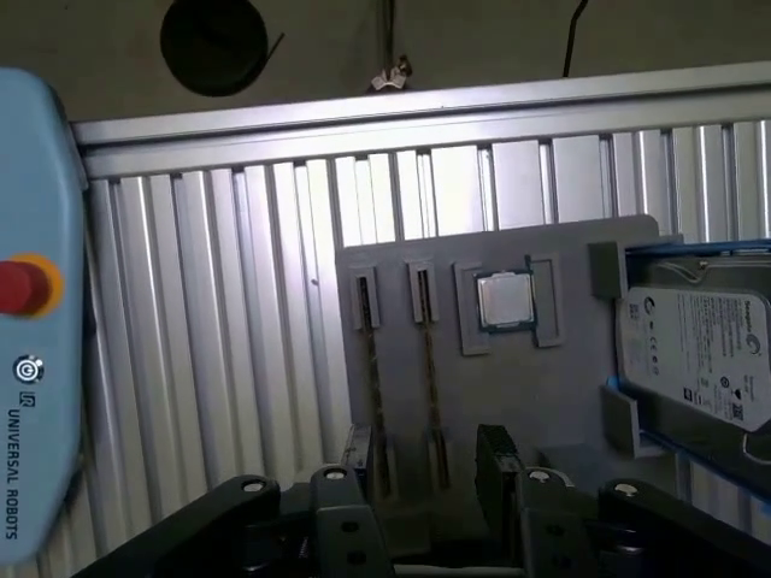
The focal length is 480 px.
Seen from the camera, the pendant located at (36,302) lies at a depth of 26.5 cm.
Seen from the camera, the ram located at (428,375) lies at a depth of 30.5 cm.
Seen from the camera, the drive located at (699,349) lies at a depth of 22.4 cm.
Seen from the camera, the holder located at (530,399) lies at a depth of 30.7 cm.
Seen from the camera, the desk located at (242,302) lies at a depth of 30.9 cm.
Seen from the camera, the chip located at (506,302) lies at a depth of 29.2 cm.
